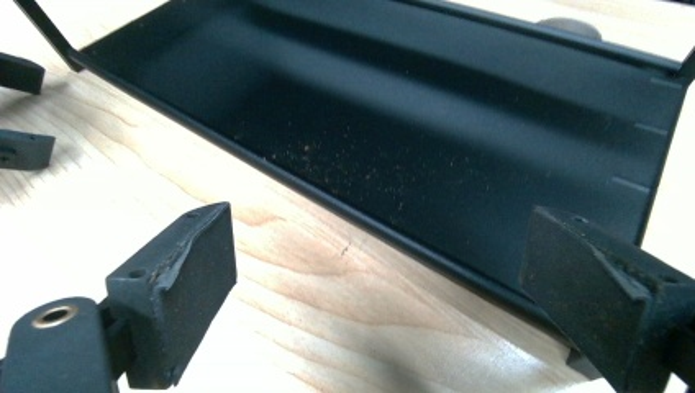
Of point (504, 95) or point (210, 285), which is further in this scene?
point (504, 95)

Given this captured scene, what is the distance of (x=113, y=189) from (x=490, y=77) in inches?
8.76

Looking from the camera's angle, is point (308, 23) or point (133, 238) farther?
point (308, 23)

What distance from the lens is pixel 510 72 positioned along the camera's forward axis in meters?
0.212

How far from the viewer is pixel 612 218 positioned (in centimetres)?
15.0

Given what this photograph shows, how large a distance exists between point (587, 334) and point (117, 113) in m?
0.268

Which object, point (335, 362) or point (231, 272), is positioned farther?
point (335, 362)

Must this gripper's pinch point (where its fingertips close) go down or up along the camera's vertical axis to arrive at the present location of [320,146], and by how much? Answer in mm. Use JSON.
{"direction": "up", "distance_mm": 33}

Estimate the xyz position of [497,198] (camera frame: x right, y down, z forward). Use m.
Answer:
(0.068, 0.001, 0.160)

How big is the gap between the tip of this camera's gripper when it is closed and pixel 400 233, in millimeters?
42

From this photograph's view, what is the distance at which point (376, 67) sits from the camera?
22.5 cm

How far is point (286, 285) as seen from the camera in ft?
0.488

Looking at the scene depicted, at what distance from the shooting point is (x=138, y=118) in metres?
0.226

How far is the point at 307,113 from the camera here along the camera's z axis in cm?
20.4

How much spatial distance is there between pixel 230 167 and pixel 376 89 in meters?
0.096

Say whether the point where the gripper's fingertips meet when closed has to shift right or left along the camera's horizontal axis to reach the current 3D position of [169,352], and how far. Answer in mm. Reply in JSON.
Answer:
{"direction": "left", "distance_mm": 41}

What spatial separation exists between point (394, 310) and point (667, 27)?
11.16 inches

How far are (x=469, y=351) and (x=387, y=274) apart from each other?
0.041m

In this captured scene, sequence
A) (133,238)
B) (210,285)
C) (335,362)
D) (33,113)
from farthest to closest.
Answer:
(33,113), (133,238), (335,362), (210,285)

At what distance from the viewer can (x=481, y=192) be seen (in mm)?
163

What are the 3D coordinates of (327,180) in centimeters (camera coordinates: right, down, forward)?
(-1.0, -0.7, 17.3)

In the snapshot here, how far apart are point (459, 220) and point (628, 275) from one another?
8.9 cm

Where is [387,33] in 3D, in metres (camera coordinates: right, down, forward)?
(0.028, -0.113, 0.246)

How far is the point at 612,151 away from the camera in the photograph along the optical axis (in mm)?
172

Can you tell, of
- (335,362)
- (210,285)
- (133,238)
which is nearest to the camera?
(210,285)

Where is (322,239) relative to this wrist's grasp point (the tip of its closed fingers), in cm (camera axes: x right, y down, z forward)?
(-2.0, 1.3, 4.7)

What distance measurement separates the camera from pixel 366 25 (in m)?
0.255
